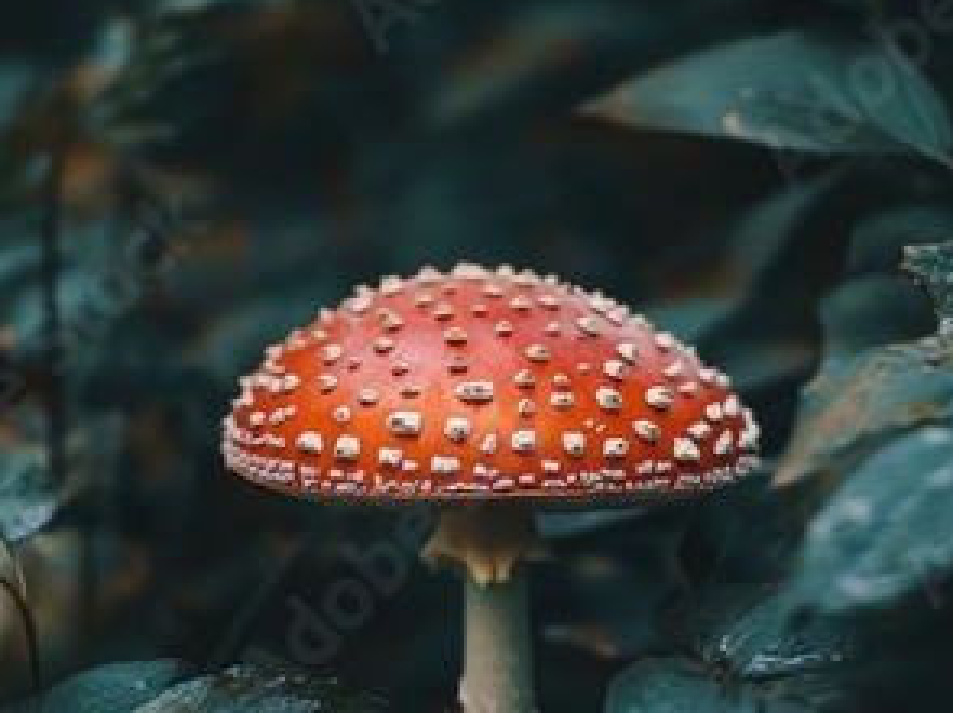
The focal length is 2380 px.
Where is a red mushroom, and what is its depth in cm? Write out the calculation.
Position in the image: (491, 432)
Edge pixels: (238, 406), (750, 465)
Apparent size = sqrt((750 - 238)**2 + (465 - 406)**2) = 515 px
Real size ~ 10.4 cm
Depth = focal length * real size / apparent size = 2380 * 10.4 / 515 = 48.1 cm
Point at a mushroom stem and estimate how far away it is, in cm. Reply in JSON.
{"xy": [500, 662], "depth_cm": 51.8}
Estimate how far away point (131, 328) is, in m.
0.71
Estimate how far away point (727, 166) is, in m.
0.67
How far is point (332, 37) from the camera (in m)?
0.70
